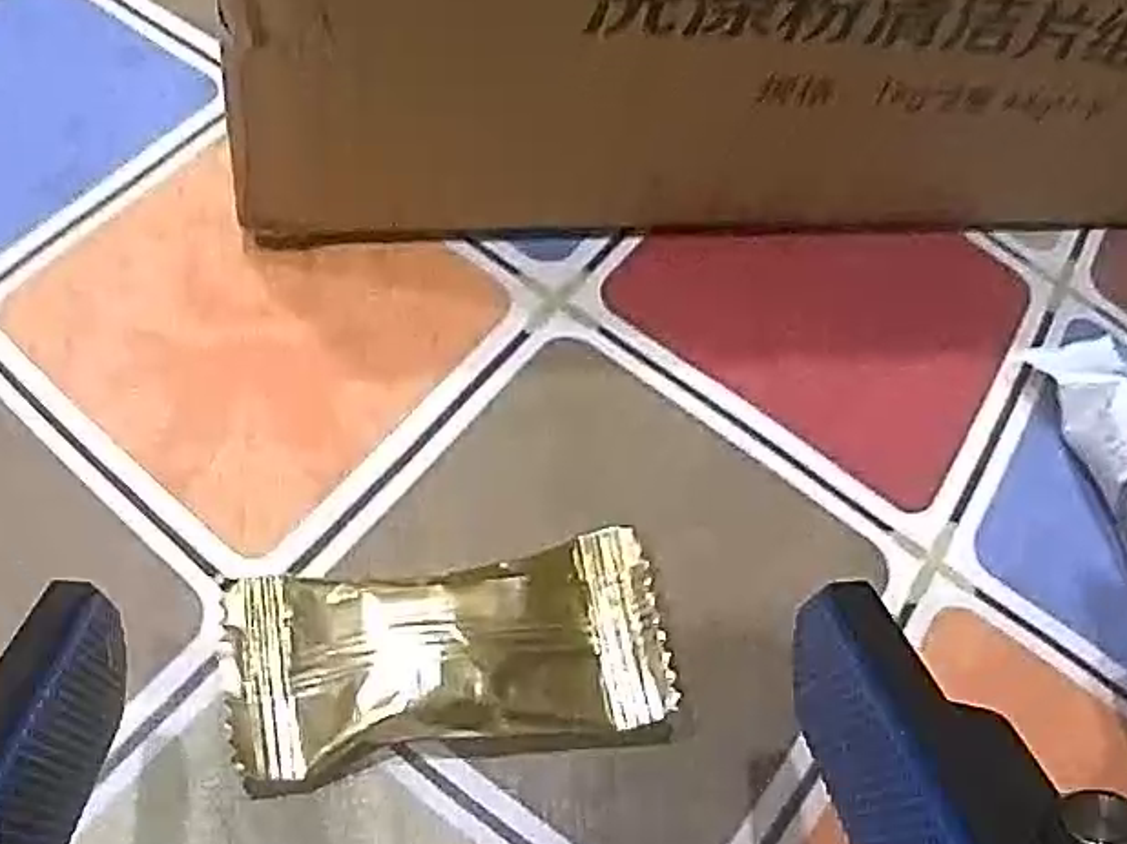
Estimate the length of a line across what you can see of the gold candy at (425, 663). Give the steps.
Actual size ≈ 5.9 cm
Endpoints: (233, 691), (666, 630)
Size in the image = √((666 - 233)² + (691 - 630)²) = 437 px
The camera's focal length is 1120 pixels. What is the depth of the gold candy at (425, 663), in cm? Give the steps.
Distance = focal length × actual size / size in the image = 1120 × 5.9 / 437 = 15.1 cm
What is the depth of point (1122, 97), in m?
0.178
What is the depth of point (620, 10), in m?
0.155
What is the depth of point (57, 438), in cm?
16.7
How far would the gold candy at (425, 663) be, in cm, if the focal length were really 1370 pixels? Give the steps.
Distance = focal length × actual size / size in the image = 1370 × 5.9 / 437 = 18.5 cm
